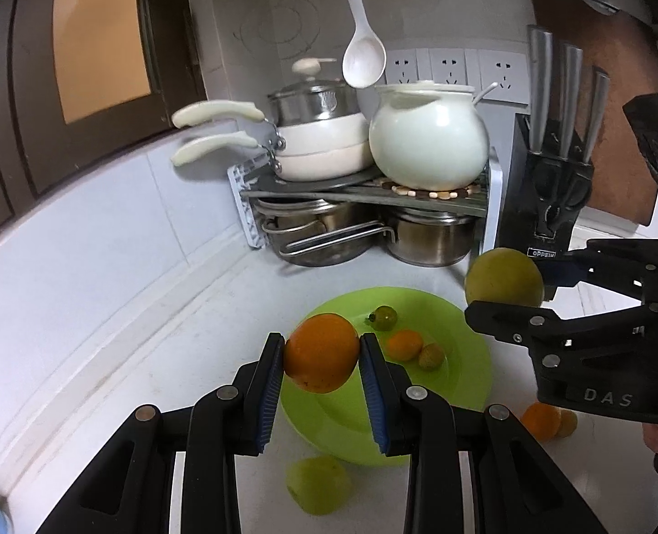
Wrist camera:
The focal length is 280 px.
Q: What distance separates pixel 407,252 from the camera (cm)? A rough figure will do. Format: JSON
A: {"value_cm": 41}
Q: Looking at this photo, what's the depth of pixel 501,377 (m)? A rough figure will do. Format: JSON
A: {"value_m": 0.24}
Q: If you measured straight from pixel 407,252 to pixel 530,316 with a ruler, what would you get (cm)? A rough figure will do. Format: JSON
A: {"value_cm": 31}
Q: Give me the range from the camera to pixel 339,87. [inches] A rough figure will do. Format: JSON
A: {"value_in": 14}
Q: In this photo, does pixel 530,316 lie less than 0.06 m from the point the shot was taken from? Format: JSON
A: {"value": false}
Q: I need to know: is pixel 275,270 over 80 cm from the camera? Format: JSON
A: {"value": false}
